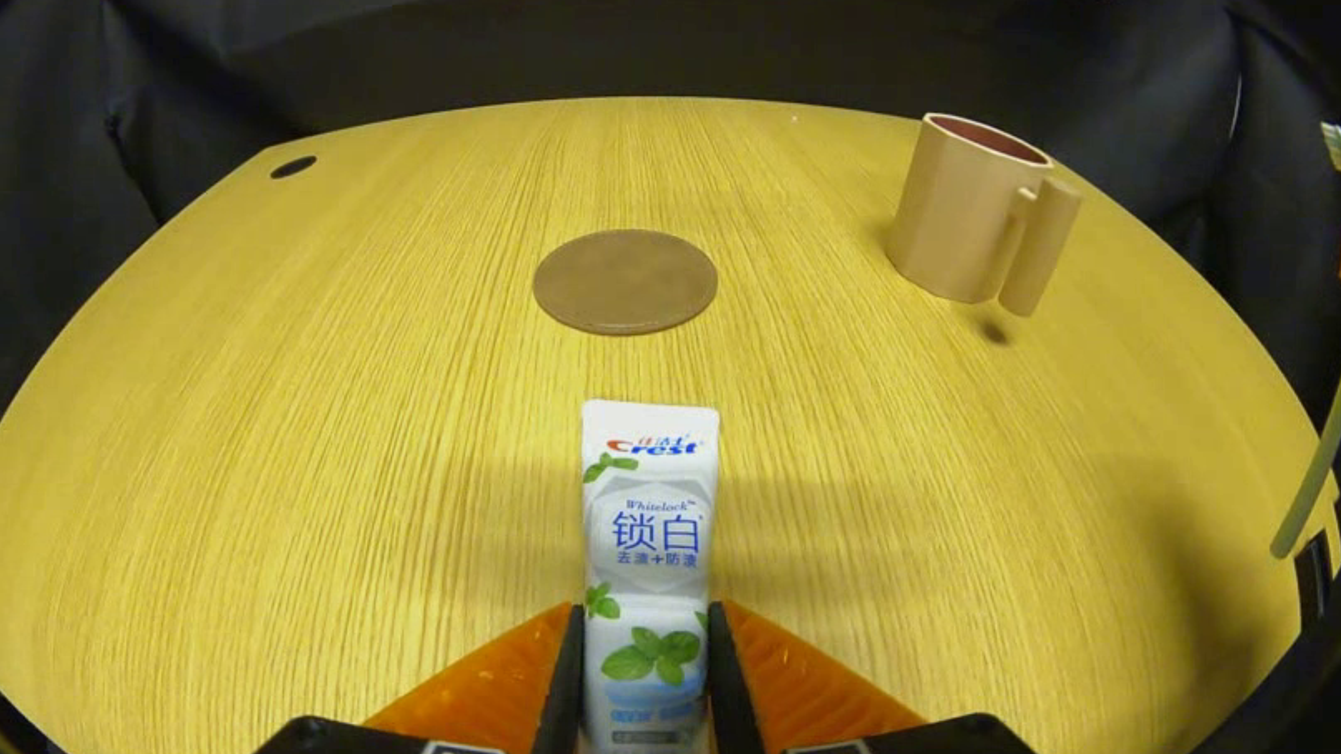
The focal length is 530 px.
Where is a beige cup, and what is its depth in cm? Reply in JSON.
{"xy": [986, 210], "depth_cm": 20.2}
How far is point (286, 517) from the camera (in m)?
0.161
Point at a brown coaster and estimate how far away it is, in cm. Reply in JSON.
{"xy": [625, 284], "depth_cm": 25.0}
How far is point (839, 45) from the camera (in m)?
0.445
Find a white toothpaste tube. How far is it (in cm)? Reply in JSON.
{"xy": [647, 442], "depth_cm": 13.1}
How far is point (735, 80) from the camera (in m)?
0.498
